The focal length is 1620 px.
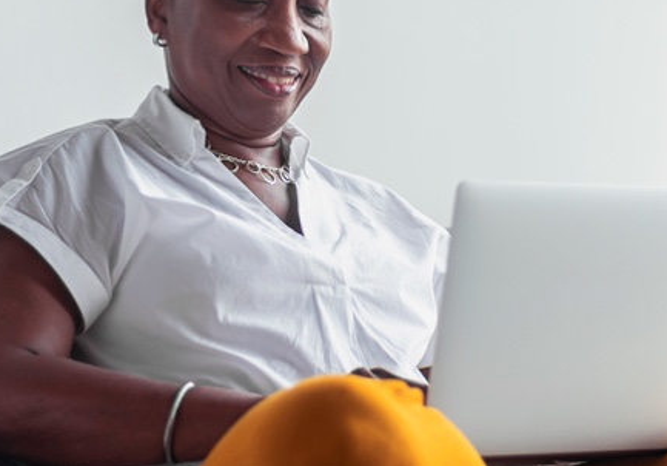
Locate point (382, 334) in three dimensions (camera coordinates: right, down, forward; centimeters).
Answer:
(6, 12, 193)

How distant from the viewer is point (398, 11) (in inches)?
103

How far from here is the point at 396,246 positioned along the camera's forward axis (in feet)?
6.79

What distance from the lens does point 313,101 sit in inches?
98.3

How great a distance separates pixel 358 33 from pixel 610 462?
1.04 m

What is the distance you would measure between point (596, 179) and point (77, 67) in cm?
106

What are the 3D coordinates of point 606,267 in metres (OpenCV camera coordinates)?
(0.25, 0.03, 1.49)

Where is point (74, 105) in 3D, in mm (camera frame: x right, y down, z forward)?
(-349, -171, 2205)

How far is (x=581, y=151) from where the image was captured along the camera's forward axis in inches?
112

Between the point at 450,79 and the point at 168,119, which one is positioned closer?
the point at 168,119

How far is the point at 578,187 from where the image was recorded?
1458 millimetres

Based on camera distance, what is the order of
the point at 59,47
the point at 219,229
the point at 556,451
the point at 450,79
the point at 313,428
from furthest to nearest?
the point at 450,79, the point at 59,47, the point at 219,229, the point at 556,451, the point at 313,428

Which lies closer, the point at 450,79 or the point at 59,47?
the point at 59,47

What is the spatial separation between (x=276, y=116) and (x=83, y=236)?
0.36 meters

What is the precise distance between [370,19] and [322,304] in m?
0.83

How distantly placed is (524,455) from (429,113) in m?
1.19

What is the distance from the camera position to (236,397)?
64.4 inches

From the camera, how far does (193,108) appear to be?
2035 mm

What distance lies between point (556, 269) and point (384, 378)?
0.61 feet

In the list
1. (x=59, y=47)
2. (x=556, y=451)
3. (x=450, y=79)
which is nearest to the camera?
(x=556, y=451)

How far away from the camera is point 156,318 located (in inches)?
70.2

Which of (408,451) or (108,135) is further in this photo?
(108,135)

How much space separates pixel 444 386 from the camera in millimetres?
1445
